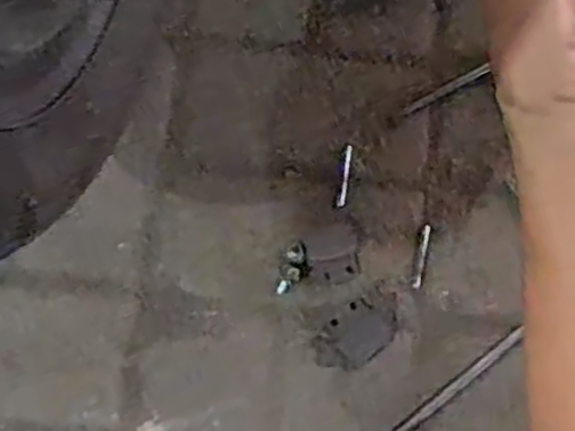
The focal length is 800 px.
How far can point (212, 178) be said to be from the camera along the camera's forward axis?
646 millimetres

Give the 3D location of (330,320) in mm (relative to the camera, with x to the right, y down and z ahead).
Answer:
(33, 81, 619)

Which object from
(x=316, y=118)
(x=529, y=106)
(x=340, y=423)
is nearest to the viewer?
(x=529, y=106)

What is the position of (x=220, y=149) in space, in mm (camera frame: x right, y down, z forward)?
(-54, -53, 653)

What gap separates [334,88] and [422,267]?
16.8 cm

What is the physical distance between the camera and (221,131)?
2.154 feet

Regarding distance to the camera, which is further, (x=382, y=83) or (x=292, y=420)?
(x=382, y=83)

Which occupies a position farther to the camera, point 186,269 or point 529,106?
point 186,269

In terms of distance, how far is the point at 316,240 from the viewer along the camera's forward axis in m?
0.633

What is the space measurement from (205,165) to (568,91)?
1.345 ft

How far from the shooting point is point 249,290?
0.625 metres

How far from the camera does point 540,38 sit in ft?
0.890

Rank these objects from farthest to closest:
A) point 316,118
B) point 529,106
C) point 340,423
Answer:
1. point 316,118
2. point 340,423
3. point 529,106

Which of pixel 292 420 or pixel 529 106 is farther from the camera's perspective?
pixel 292 420

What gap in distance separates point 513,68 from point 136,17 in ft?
1.439

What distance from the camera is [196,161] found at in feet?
2.129

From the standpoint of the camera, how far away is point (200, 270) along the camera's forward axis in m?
0.630

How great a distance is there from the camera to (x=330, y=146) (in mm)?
655

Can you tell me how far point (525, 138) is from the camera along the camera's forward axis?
0.929 ft

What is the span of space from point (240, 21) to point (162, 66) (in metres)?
0.077

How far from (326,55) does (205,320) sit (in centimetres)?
24.5

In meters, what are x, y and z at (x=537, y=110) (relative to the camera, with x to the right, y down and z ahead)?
(0.088, -0.037, 0.277)

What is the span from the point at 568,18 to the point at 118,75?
44.3cm
